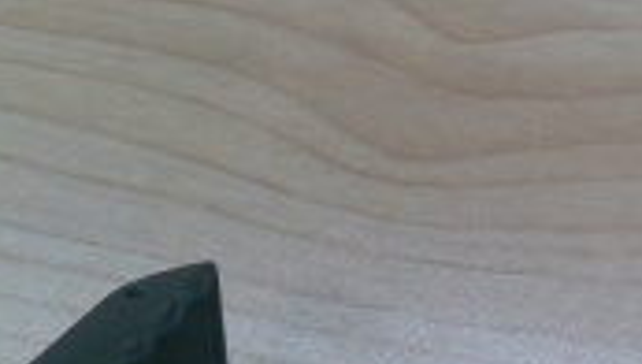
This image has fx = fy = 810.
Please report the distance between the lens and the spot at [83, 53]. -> around 14.8 cm
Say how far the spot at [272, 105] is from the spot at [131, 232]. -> around 2.9 cm
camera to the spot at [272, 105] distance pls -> around 13.5 cm
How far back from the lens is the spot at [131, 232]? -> around 12.6 cm
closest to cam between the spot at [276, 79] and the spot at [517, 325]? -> the spot at [517, 325]
